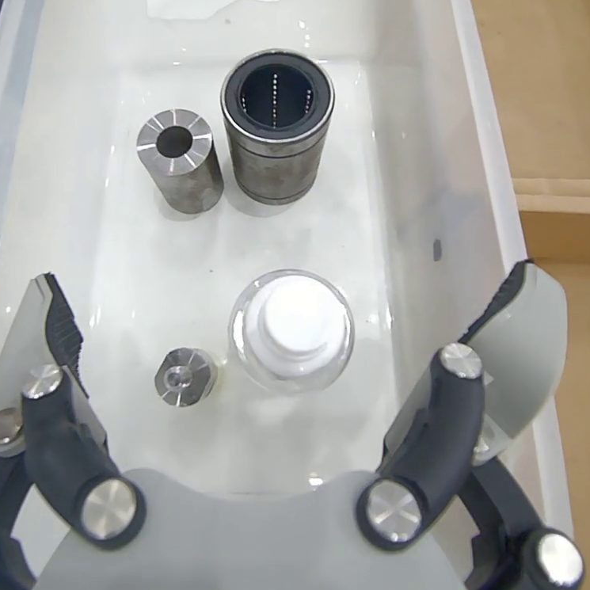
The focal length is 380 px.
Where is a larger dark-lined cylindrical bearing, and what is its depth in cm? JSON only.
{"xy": [275, 98], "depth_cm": 18.8}
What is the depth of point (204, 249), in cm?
22.3
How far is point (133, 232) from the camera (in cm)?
22.6
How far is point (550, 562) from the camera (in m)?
0.061
